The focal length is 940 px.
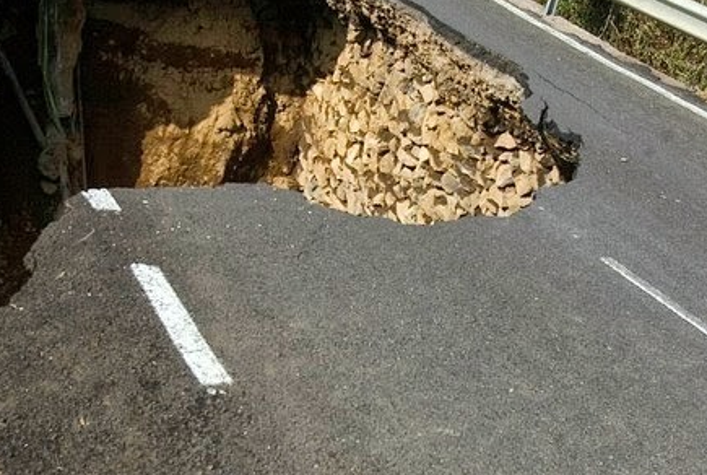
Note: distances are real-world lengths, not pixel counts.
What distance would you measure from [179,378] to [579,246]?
10.1 ft

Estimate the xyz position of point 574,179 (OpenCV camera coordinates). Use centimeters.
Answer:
(173, -45, 732)

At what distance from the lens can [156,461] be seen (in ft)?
12.6

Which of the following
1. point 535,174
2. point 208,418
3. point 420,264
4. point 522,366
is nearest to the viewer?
point 208,418

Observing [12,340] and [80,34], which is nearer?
[12,340]

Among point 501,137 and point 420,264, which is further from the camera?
point 501,137

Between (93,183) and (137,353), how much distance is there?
5.35 metres

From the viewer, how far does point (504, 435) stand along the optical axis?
14.2 feet

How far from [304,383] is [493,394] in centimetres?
94

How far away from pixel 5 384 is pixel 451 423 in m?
2.02

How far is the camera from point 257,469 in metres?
3.87

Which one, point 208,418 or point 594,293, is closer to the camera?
point 208,418

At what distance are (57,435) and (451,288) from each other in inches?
97.4

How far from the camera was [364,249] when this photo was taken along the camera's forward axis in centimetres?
587

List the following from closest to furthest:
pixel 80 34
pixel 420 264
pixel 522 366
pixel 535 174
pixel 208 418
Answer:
pixel 208 418 < pixel 522 366 < pixel 420 264 < pixel 535 174 < pixel 80 34

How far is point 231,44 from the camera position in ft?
33.5

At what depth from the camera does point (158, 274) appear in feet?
17.2

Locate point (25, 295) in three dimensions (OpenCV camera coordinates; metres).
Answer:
(-1.68, 0.30, 4.92)

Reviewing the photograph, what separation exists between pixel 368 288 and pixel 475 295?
0.64 meters

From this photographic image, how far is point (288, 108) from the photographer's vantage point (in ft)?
35.0

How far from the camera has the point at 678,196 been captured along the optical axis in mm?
7337

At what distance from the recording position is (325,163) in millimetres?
10170

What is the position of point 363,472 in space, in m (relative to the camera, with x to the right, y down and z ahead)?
(0.04, 1.00, 3.95)
